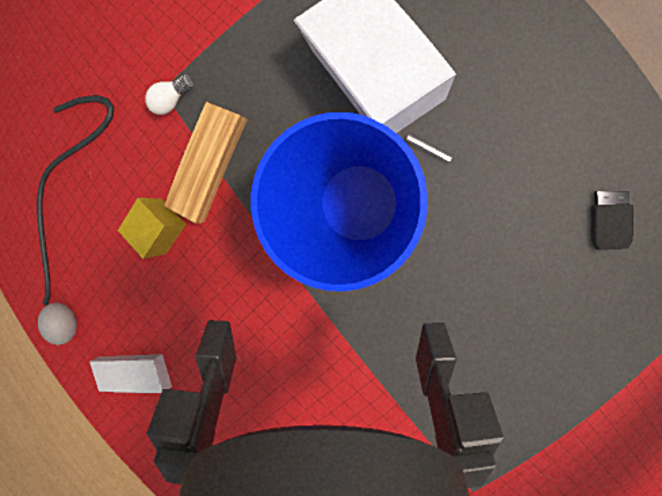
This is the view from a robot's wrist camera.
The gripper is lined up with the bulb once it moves 121 mm to the left and 68 mm up.
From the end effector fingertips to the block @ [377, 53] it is 156 mm.
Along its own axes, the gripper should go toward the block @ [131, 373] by 167 mm to the left and 142 mm down.
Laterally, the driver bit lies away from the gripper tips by 67 mm to the right.
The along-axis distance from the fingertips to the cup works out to 137 mm.
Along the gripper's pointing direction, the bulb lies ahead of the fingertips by 177 mm.
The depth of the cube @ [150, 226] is 270 mm.
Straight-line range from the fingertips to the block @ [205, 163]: 178 mm.
